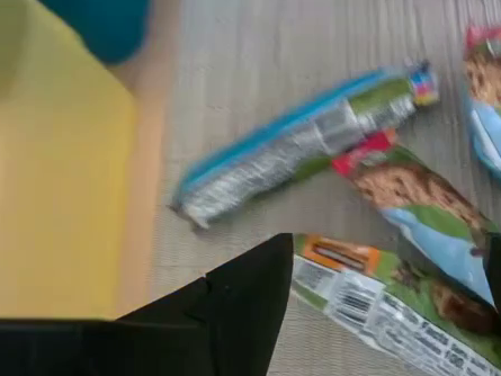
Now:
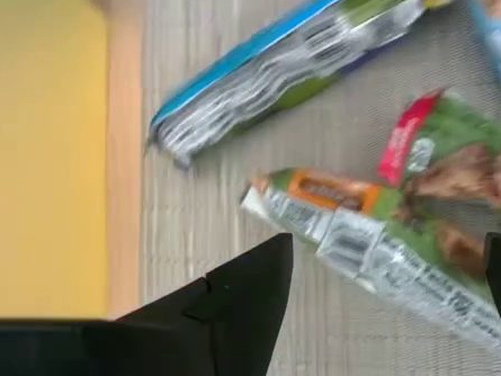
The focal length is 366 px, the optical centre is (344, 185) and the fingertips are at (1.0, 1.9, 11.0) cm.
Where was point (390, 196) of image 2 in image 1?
[389, 259]
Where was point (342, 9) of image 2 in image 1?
[350, 102]
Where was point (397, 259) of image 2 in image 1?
[397, 316]
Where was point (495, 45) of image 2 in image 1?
[473, 122]
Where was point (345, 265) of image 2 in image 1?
[349, 322]
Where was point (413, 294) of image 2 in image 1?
[412, 348]
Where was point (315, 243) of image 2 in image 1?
[323, 302]
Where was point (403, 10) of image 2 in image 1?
[399, 103]
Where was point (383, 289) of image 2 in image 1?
[384, 344]
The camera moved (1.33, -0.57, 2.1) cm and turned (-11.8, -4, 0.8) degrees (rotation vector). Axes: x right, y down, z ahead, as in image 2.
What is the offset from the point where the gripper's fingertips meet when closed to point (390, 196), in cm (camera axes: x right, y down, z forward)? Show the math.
In image 1: (389, 259)
Lens distortion: small
Without the rotation = (389, 259) rotated by (11.8, 4, -0.8) degrees = (415, 182)
Disparity in x = 415 - 390 = 25 px
Pixels from centre = 415 - 344 = 71 px
Depth = (focal length * move right - pixels from centre * move ahead) / disparity = (366 * 1.33 - 71 * 2.1) / 25 = (486.78 - 149.1) / 25 = 337.68 / 25 = 13.5 cm
Right of the camera = (x - centre x) * depth / focal length = (390 - 344) * 13.5 / 366 = 1.7 cm
Down from the camera = (y - centre y) * depth / focal length = (196 - 185) * 13.5 / 366 = 0.4 cm
Offset = (right, down, depth) - fingertips = (1.7, 0.4, 13.5) - (1.0, 1.9, 11.0) = (0.7, -1.5, 2.5) cm
Between the fingers? no
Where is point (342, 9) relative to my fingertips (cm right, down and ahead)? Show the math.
In image 1: (350, 102)
Lens distortion: small
Without the rotation = (350, 102) rotated by (11.8, 4, -0.8) degrees = (375, 17)
Disparity in x = 375 - 342 = 33 px
Pixels from centre = 375 - 344 = 31 px
Depth = (focal length * move right - pixels from centre * move ahead) / disparity = (366 * 1.33 - 31 * 2.1) / 33 = (486.78 - 65.1) / 33 = 421.68 / 33 = 12.8 cm
Right of the camera = (x - centre x) * depth / focal length = (342 - 344) * 12.8 / 366 = -0.1 cm
Down from the camera = (y - centre y) * depth / focal length = (9 - 185) * 12.8 / 366 = -6.2 cm
Offset = (right, down, depth) - fingertips = (-0.1, -6.2, 12.8) - (1.0, 1.9, 11.0) = (-1.1, -8.1, 1.8) cm
Between the fingers? no
